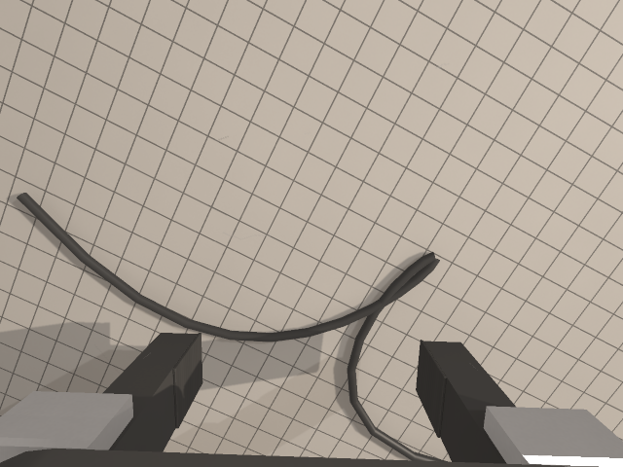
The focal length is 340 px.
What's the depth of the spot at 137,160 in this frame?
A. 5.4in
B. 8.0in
A

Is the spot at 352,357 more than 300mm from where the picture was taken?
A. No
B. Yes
A

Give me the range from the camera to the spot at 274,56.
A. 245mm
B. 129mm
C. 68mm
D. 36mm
B

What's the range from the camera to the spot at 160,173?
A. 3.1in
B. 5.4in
B

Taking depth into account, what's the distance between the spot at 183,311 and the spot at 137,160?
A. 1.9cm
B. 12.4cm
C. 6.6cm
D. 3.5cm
C

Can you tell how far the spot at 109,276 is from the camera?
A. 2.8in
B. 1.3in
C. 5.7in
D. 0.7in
C

